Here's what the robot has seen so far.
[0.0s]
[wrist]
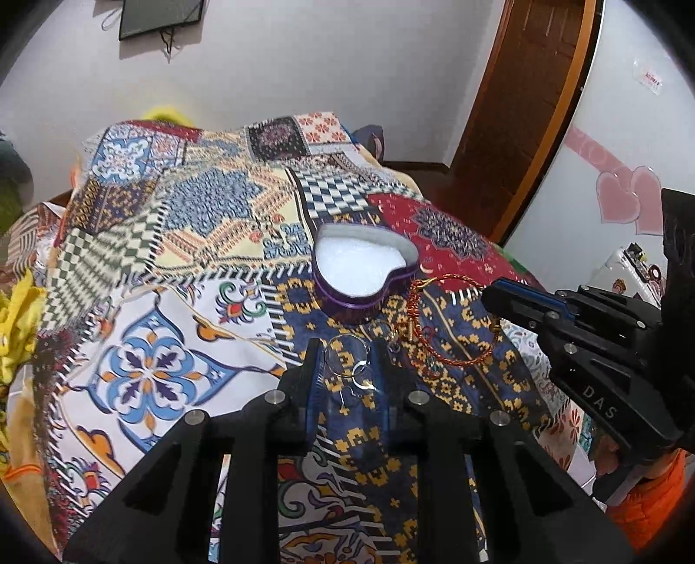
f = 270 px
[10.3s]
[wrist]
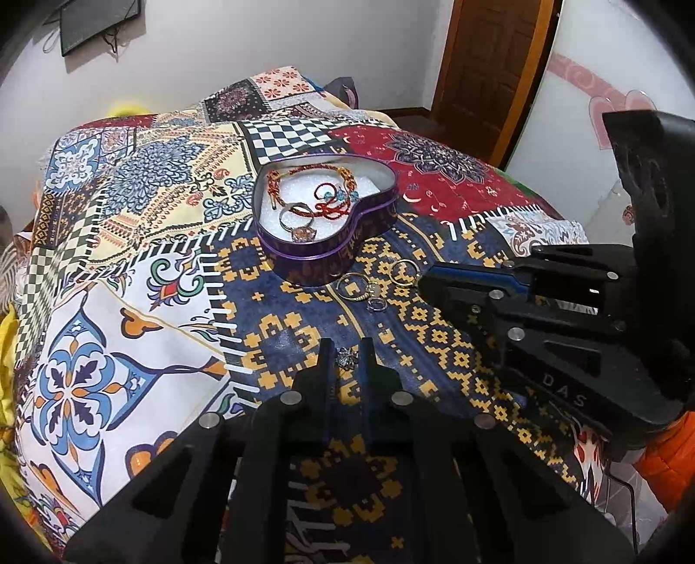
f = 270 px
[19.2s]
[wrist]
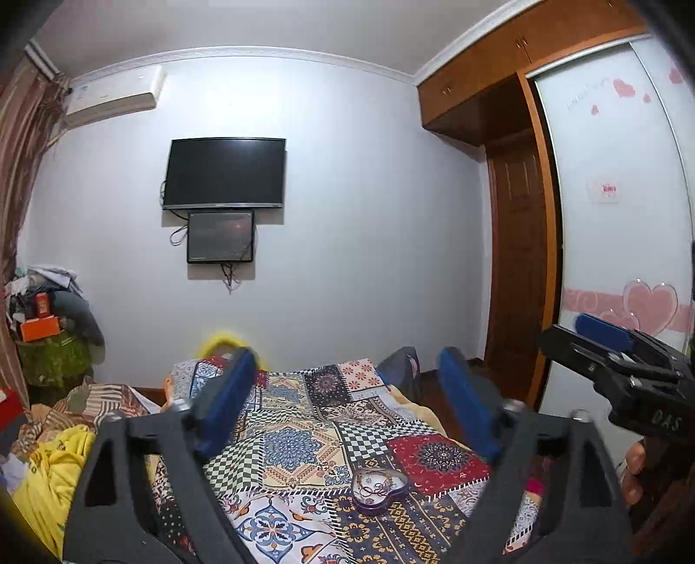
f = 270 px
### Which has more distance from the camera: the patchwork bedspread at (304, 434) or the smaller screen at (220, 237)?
the smaller screen

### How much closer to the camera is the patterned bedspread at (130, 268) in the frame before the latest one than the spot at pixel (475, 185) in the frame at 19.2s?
1908 millimeters

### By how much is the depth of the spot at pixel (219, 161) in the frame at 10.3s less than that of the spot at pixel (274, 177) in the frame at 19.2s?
1203 millimeters

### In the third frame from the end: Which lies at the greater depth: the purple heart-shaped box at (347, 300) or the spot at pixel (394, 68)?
the spot at pixel (394, 68)

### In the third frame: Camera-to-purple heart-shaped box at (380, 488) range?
around 345 millimeters

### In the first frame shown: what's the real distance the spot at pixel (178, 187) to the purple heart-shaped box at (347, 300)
around 273 millimeters

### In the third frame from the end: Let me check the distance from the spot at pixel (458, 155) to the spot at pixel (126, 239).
around 2240 millimeters

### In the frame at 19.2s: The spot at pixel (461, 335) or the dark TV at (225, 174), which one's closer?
the dark TV at (225, 174)

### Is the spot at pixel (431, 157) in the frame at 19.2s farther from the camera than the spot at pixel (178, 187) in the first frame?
yes

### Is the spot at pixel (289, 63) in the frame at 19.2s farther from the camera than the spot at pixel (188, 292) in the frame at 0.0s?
yes

